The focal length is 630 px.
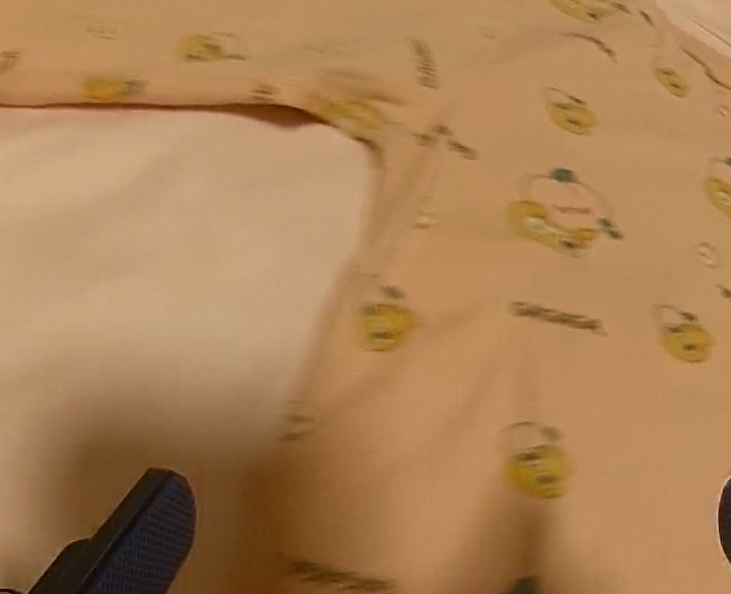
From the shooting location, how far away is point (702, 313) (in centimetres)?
22.8

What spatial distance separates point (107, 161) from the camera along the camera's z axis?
0.668ft

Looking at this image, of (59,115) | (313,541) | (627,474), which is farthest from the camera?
(59,115)

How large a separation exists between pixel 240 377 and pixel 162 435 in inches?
1.14

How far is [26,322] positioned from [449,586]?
146 mm

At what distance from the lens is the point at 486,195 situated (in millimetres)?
233

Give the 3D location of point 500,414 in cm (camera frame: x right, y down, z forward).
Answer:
(4.1, 3.7, 18.9)

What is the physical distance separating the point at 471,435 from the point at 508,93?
154 mm

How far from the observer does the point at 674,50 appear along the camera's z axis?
1.036 ft

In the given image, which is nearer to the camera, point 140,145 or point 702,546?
point 702,546

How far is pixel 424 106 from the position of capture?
24.1 cm

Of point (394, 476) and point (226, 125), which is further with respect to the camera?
point (226, 125)

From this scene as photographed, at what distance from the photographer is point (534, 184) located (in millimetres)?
241

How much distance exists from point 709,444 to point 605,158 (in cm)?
13.2

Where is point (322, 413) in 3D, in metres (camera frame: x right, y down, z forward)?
(-0.013, 0.033, 0.177)

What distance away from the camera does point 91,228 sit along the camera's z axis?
192mm

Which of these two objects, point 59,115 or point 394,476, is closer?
point 394,476

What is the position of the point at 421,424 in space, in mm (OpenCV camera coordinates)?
(16, 38, 183)

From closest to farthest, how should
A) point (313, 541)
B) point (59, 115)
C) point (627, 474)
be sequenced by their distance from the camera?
point (313, 541) → point (627, 474) → point (59, 115)

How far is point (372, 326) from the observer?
0.640 ft

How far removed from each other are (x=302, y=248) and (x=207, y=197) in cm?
3.7

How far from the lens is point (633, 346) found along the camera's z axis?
0.698ft

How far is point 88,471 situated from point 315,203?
0.380 feet
